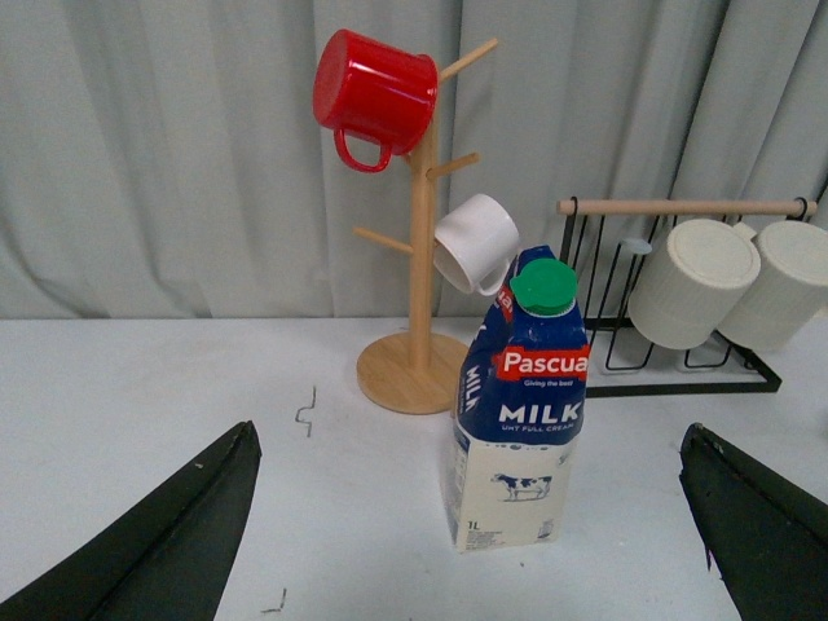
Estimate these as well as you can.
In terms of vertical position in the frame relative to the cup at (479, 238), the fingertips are further down.
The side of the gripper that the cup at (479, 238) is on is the right.
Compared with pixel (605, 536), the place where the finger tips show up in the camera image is higher.
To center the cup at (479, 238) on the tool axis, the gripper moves 49mm right and 98mm down.
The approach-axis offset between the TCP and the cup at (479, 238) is 353mm.
